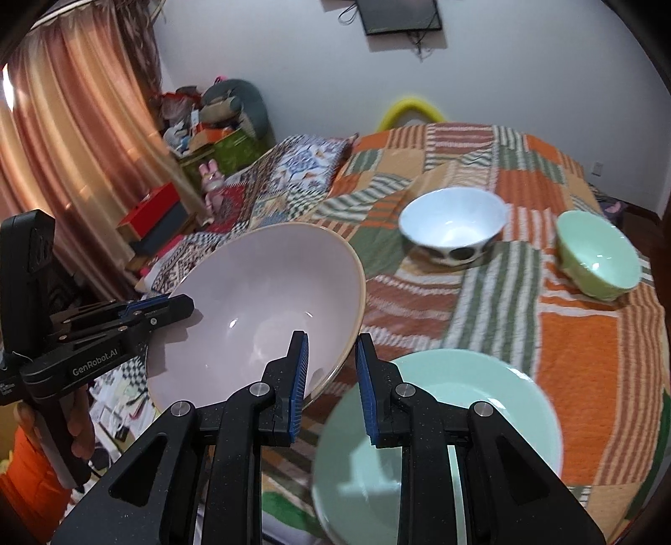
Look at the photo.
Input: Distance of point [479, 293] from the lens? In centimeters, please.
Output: 23.5 centimeters
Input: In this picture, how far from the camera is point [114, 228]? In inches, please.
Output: 43.3 inches
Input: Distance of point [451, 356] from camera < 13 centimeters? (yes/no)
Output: no
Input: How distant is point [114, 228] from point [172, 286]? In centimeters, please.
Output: 96.1 centimeters
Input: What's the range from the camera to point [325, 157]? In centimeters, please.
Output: 71.0 centimeters
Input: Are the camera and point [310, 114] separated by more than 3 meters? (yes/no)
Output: no
